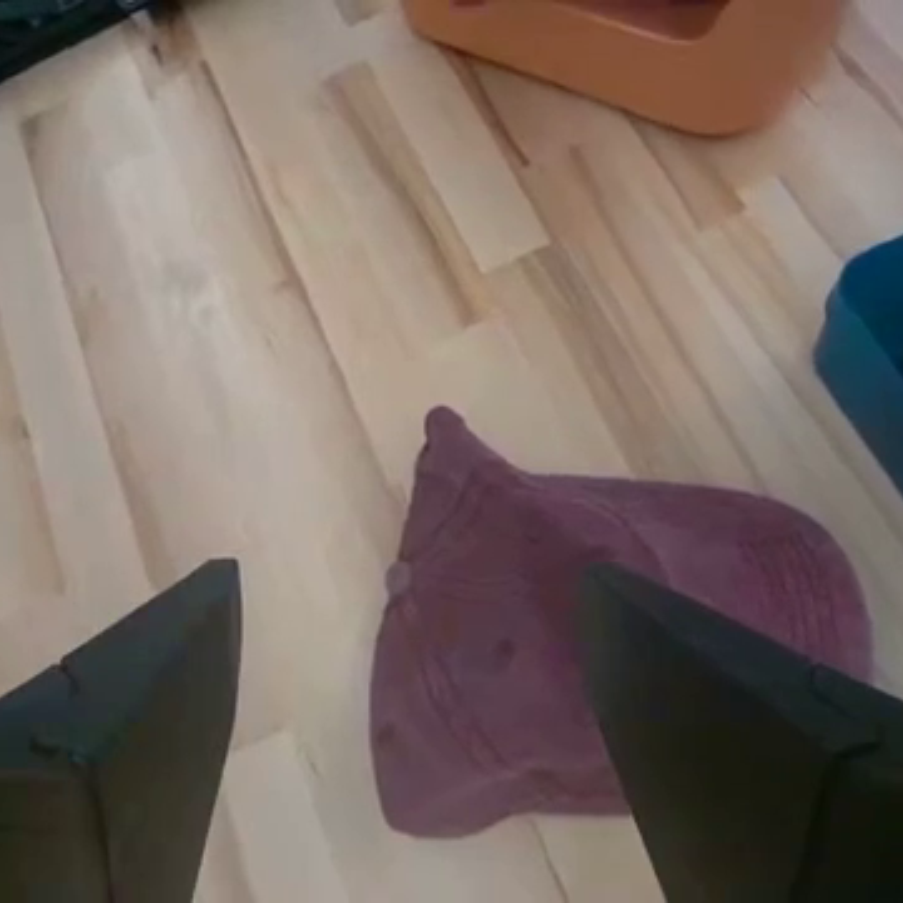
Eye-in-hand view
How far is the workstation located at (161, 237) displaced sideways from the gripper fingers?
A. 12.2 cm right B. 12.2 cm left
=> B
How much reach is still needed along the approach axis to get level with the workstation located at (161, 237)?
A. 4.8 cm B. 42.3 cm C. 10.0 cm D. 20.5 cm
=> B
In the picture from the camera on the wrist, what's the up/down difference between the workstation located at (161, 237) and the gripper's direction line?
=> 0.6 cm up
